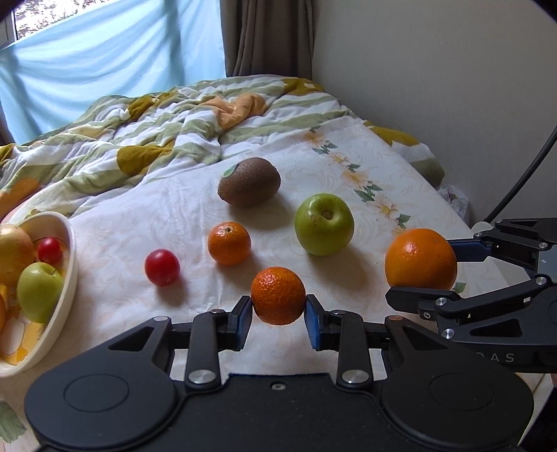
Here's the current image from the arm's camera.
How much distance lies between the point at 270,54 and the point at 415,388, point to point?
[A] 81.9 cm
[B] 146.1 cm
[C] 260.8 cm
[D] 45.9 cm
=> [B] 146.1 cm
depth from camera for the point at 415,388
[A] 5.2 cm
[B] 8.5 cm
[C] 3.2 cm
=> [A] 5.2 cm
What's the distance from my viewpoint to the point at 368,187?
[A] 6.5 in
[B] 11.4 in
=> [B] 11.4 in
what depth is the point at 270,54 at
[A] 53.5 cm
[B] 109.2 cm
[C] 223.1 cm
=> [B] 109.2 cm
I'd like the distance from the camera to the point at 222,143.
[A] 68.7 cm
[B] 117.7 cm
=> [A] 68.7 cm
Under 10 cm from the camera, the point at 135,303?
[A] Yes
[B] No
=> [B] No
